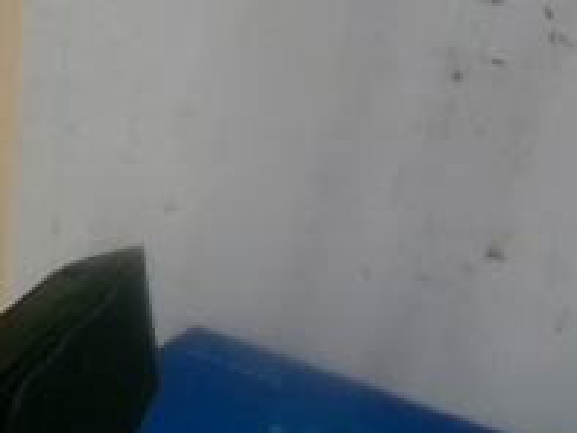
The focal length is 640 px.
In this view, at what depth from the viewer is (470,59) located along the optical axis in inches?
9.98

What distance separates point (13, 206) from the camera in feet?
1.147

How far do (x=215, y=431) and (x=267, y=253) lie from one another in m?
0.091

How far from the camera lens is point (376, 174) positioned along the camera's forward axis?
10.86 inches

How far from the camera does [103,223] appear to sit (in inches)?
13.03

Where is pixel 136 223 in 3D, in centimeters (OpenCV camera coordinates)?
(-7.4, 0.4, 32.4)

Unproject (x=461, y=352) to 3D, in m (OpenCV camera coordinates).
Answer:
(0.078, 0.061, 0.276)

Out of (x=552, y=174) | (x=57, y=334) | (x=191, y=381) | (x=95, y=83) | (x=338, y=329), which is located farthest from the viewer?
(x=95, y=83)

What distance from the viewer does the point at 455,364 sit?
0.912ft

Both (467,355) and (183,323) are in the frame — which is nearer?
(467,355)

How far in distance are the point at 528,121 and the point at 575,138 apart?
0.020 m

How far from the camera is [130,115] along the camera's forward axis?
31.4cm

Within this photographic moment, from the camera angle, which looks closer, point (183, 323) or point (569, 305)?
point (569, 305)

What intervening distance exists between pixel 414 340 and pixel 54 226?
193mm

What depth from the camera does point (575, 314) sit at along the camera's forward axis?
0.838 ft

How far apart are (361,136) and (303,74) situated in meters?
0.037

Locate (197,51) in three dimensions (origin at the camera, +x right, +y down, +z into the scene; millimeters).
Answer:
(-39, -73, 295)

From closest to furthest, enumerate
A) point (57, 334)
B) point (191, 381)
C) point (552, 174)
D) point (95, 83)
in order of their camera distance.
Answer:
point (57, 334)
point (552, 174)
point (191, 381)
point (95, 83)

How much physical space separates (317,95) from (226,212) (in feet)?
0.230

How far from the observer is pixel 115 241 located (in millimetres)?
330

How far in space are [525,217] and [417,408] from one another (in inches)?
3.92

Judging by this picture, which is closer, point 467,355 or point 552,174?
point 552,174

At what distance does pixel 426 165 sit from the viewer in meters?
0.267
